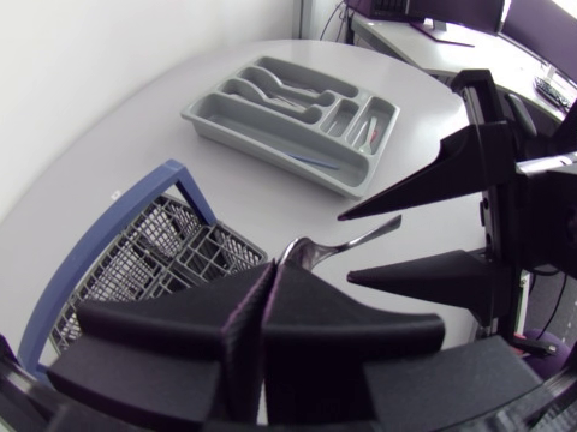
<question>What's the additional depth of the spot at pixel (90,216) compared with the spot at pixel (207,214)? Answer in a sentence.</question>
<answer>The front-to-back separation from the spot at pixel (207,214) back to the spot at pixel (90,216) is 151 mm.</answer>
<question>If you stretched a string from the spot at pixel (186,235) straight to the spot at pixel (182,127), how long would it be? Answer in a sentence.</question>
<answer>The segment joining the spot at pixel (186,235) and the spot at pixel (182,127) has a length of 353 mm.</answer>
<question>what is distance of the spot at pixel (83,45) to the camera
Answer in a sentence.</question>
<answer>Along the camera's viewing axis, the spot at pixel (83,45) is 395 mm out.</answer>
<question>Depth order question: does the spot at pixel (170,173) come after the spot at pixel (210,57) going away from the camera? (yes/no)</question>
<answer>no</answer>
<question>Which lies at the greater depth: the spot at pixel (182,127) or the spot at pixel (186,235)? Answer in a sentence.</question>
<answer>Between the spot at pixel (182,127) and the spot at pixel (186,235), the object deeper in the scene is the spot at pixel (182,127).</answer>
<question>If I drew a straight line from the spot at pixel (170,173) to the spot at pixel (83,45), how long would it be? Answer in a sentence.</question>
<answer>The straight-line distance between the spot at pixel (170,173) and the spot at pixel (83,45) is 565 mm.</answer>
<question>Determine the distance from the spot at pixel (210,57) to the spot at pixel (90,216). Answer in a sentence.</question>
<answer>As the crow flies, the spot at pixel (210,57) to the spot at pixel (90,216) is 590 mm.</answer>
